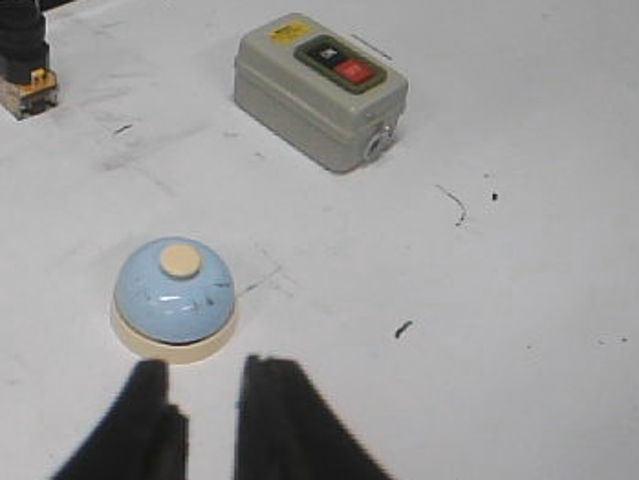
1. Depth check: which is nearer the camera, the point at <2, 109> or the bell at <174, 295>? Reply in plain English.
Closer: the bell at <174, 295>
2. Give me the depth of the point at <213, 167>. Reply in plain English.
21.0 in from the camera.
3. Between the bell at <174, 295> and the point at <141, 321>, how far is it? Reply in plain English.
It comes to 0.8 in.
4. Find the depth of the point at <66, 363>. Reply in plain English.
I'd estimate 16.4 in.
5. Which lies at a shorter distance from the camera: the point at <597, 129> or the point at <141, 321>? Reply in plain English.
I'd say the point at <141, 321>.
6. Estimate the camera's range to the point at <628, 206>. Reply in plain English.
Roughly 22.8 in from the viewpoint.
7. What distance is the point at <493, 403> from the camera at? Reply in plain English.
Its depth is about 17.8 in.
